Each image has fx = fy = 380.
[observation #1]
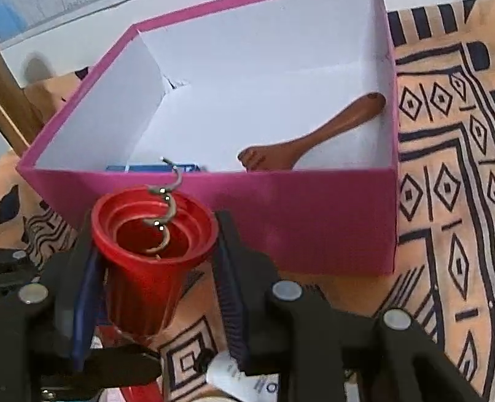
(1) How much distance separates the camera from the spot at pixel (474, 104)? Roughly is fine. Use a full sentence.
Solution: The spot at pixel (474, 104) appears at a camera distance of 30 cm.
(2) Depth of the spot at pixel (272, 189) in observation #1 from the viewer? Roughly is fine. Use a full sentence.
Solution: Along the camera's viewing axis, the spot at pixel (272, 189) in observation #1 is 19 cm out.
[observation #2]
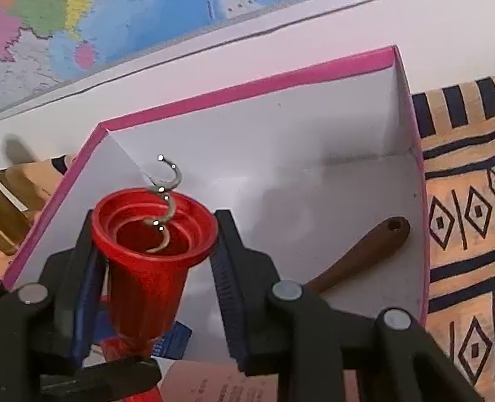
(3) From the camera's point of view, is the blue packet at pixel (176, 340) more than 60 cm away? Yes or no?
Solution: No
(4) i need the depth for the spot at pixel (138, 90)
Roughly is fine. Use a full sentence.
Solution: Looking through the camera, the spot at pixel (138, 90) is about 37 cm away.
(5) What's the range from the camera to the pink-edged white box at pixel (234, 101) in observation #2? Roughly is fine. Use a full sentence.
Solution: By my estimate, the pink-edged white box at pixel (234, 101) in observation #2 is 29 cm from the camera.
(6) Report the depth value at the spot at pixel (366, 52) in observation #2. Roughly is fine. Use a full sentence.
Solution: The camera is separated from the spot at pixel (366, 52) in observation #2 by 23 cm.
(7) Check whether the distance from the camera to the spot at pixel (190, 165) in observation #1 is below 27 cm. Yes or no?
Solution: No
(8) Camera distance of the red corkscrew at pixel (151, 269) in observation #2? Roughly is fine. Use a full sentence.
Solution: From where the picture was taken, the red corkscrew at pixel (151, 269) in observation #2 is about 10 cm away.
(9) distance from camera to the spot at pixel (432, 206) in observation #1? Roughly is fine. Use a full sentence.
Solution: The camera sees the spot at pixel (432, 206) in observation #1 at a depth of 25 cm.
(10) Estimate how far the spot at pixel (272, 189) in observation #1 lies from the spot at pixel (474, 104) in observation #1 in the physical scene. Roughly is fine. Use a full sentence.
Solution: Going straight from the spot at pixel (474, 104) in observation #1 to the spot at pixel (272, 189) in observation #1 covers 24 cm.
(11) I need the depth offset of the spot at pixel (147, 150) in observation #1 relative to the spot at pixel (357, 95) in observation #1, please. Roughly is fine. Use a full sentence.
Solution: Seen from the camera, the spot at pixel (147, 150) in observation #1 lies further off than the spot at pixel (357, 95) in observation #1 by about 6 cm.
